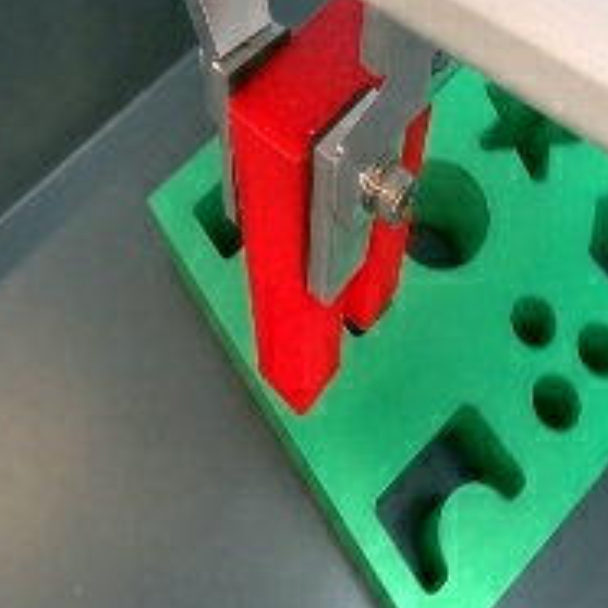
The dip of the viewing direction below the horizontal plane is 64 deg.
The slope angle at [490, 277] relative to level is 1 deg.
